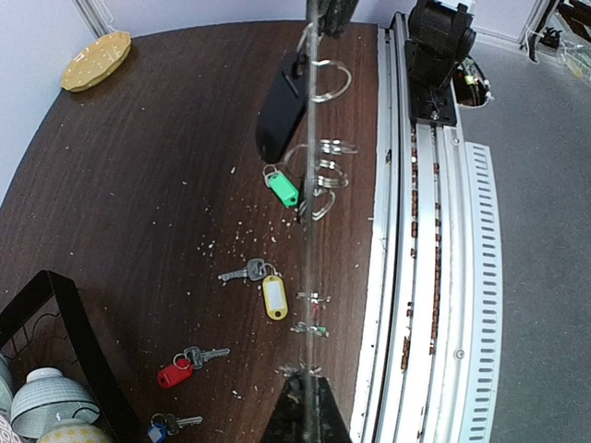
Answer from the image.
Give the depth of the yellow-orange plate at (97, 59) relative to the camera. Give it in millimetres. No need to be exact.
531 mm
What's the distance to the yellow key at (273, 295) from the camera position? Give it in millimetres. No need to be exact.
325 mm
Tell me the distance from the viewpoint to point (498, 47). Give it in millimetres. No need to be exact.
463 mm
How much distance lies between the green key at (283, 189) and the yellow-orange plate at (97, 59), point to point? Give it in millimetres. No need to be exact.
589 mm
